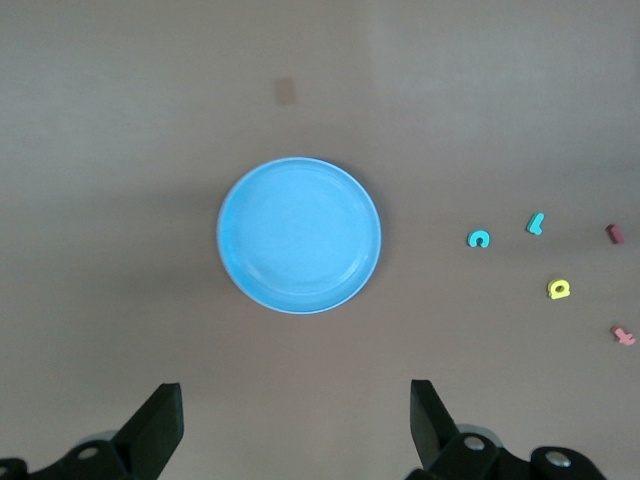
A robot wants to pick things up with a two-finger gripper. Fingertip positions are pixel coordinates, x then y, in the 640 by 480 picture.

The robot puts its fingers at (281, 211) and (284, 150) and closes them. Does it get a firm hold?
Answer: Yes

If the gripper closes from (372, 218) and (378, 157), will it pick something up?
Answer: No

